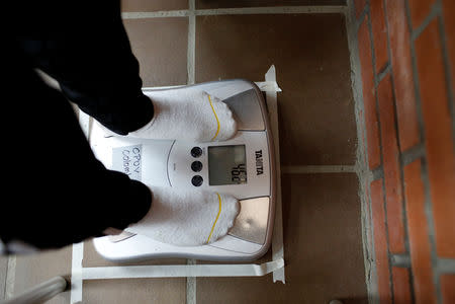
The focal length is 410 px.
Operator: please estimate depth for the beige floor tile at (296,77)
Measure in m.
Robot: Approx. 0.759 metres.
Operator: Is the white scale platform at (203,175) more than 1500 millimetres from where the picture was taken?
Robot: No.
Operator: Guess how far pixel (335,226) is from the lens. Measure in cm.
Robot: Approx. 71.1 centimetres.
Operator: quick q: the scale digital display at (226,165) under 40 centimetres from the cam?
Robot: No.
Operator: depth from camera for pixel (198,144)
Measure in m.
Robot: Approx. 0.692 metres.
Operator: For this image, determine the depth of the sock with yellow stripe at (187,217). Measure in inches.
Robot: Approx. 25.0 inches.
